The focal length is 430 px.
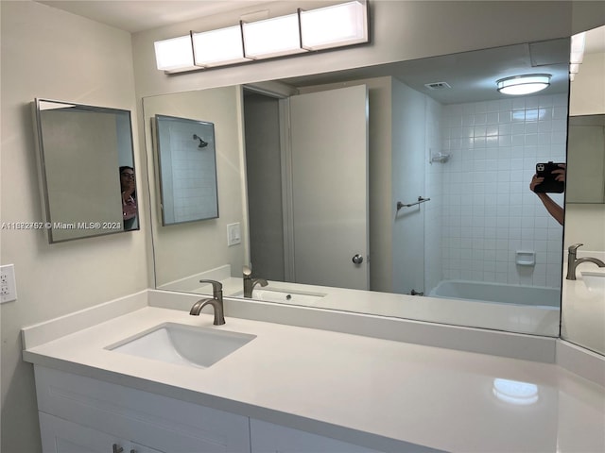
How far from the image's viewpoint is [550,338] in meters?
1.34

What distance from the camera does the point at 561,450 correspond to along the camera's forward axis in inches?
36.5

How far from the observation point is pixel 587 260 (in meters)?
1.28

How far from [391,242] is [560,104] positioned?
70cm

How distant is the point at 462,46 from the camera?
138 cm

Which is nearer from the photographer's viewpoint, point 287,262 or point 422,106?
point 422,106

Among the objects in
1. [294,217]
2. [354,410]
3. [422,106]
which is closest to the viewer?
[354,410]

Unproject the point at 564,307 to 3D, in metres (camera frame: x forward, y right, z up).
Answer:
(1.34, 0.81, -0.25)

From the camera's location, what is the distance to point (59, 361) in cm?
150

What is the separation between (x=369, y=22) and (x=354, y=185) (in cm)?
58

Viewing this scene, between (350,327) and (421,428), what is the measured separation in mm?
634

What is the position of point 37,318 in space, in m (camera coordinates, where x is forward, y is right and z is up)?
(1.62, -0.99, -0.35)

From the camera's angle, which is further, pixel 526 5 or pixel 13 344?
pixel 13 344

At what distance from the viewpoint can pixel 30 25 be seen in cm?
155

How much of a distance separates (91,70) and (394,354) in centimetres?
164

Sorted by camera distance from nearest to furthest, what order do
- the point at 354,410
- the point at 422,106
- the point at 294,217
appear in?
the point at 354,410 → the point at 422,106 → the point at 294,217

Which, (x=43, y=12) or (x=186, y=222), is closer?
(x=43, y=12)

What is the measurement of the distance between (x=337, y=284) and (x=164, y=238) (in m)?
0.88

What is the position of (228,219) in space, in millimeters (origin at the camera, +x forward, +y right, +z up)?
(1940, -334, 32)

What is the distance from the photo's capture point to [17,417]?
5.16ft

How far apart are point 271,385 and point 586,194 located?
3.49ft

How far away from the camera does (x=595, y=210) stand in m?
1.24

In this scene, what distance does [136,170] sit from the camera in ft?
6.55
